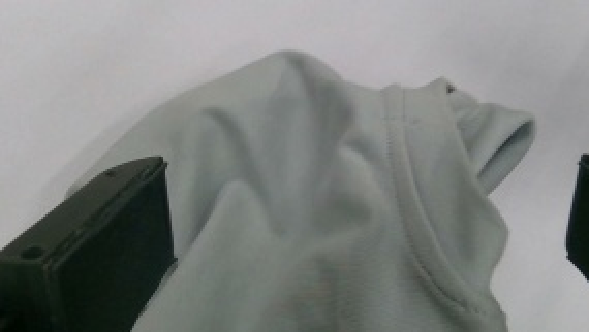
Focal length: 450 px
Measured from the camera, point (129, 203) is 75 millimeters away.
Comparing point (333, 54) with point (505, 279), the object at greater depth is point (333, 54).
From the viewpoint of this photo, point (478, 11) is 315 millimeters away.
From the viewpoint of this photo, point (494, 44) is 305 millimeters away.
